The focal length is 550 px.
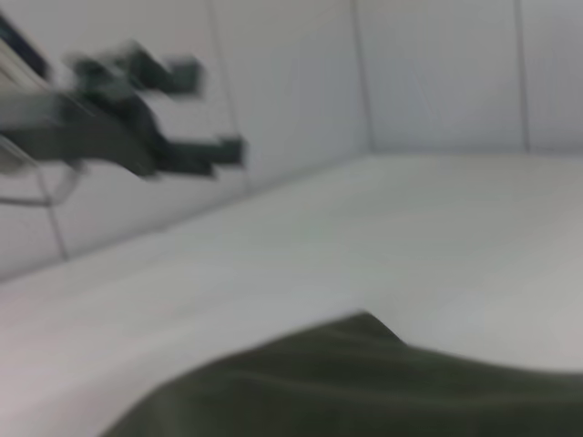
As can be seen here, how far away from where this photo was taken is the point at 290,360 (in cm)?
46.3

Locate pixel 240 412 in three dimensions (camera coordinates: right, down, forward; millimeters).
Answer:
(-40, 138, 399)

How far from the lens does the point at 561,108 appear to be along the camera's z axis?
985 millimetres

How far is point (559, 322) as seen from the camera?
46.0 centimetres

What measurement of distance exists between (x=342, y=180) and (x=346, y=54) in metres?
0.289

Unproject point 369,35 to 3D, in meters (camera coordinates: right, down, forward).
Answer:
(0.162, -0.416, 1.246)

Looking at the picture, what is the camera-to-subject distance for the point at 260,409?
399 millimetres

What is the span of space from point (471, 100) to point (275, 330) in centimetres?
77.0

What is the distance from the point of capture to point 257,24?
107.5 centimetres

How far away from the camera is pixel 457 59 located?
1.104 m

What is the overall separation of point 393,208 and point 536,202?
0.213 metres

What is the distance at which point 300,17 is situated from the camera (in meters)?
1.142

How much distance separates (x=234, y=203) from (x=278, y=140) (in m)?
0.167

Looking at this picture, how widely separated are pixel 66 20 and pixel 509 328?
754mm

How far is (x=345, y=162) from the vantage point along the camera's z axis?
128.3 centimetres

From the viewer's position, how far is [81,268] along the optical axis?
85.4 centimetres

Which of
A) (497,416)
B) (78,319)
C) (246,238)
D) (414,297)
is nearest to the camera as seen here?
(497,416)

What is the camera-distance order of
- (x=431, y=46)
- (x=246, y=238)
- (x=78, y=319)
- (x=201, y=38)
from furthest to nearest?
1. (x=431, y=46)
2. (x=201, y=38)
3. (x=246, y=238)
4. (x=78, y=319)

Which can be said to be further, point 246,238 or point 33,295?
point 246,238

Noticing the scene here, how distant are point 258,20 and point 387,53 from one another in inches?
12.34

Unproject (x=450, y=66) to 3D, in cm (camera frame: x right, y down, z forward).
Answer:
(30.9, -31.3, 112.1)
